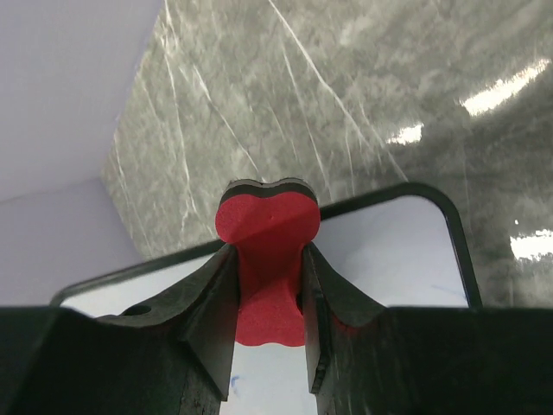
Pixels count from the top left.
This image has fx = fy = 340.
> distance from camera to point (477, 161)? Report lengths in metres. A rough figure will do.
0.15 metres
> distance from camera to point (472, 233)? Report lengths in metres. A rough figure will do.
0.16 metres
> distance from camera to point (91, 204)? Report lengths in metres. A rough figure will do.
0.64 metres
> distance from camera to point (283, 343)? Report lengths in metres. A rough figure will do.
0.15 metres
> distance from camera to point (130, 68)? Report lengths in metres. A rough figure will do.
0.35 metres
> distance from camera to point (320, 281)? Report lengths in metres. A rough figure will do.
0.10 metres
